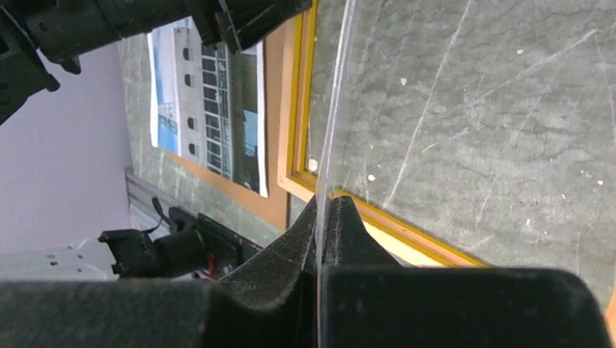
Q: From where the camera sits, does pixel (139, 136) lie nearer than pixel (3, 18)?
Options: No | Yes
A: No
Q: ok so pixel (54, 220) and pixel (175, 164), which one is further away from the camera in this shot
Options: pixel (54, 220) | pixel (175, 164)
A: pixel (54, 220)
Q: distance from camera to pixel (486, 198)?
Options: 21.1 cm | 32.1 cm | 9.2 cm | 13.9 cm
A: 32.1 cm
